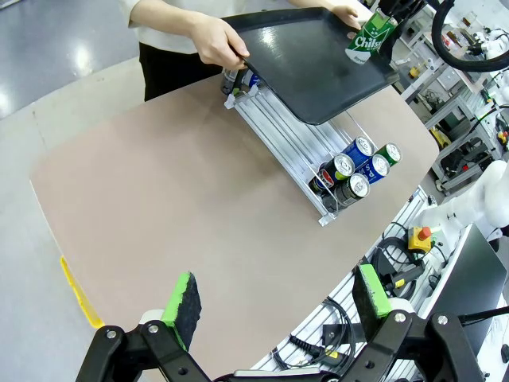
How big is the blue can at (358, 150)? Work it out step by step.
Real span ≈ 5.0 cm
Edge pixels: (351, 142), (367, 159)
Span in the image = √((367 − 351)² + (159 − 142)²) = 23 px
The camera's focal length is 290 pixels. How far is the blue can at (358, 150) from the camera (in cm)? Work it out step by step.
Distance from the camera = focal length × real span ÷ span in the image = 290 × 5.0 ÷ 23 = 63.0 cm
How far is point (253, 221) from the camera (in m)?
0.598
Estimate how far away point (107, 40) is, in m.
1.742
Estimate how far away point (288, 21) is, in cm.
58.6
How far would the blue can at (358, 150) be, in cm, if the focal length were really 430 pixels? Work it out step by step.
Distance from the camera = focal length × real span ÷ span in the image = 430 × 5.0 ÷ 23 = 93.5 cm
